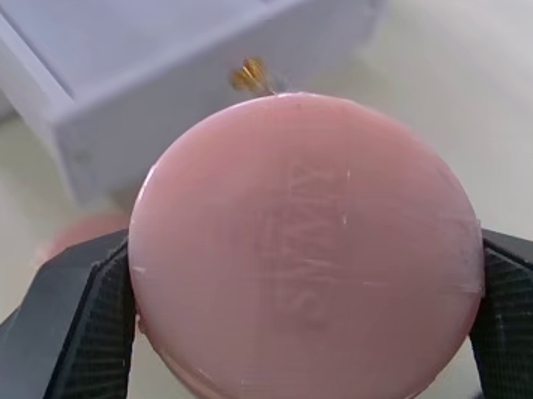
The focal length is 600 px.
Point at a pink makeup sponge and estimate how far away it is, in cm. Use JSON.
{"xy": [308, 243], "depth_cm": 8.1}
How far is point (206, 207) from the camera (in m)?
0.084
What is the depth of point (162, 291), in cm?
8.1
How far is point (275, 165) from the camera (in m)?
0.086
